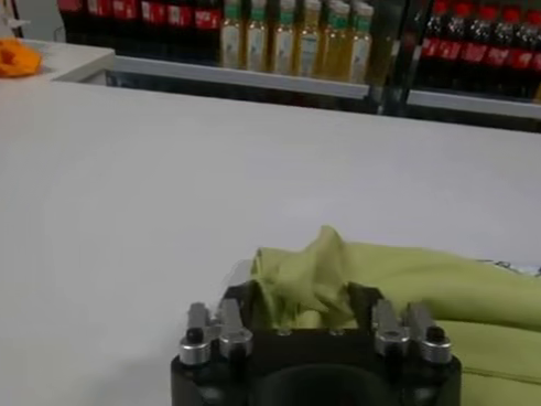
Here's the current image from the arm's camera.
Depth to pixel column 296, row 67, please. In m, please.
approx. 1.047 meters
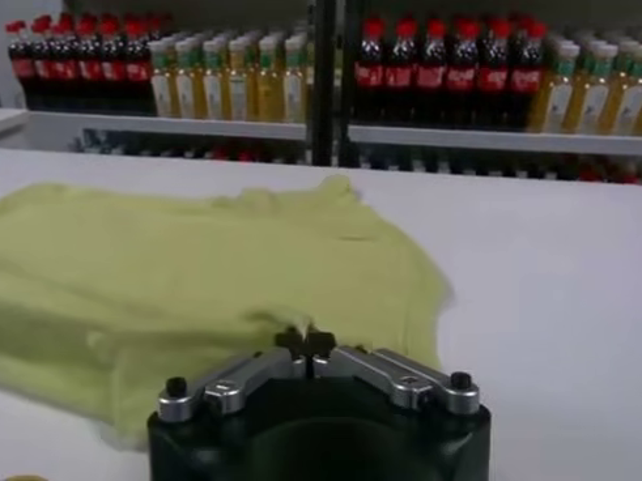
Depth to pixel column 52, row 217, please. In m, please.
approx. 0.484 meters
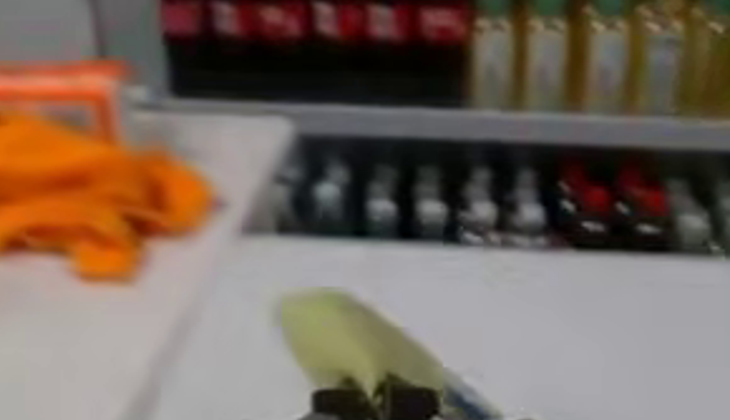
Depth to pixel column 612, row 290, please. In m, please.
approx. 0.596 meters
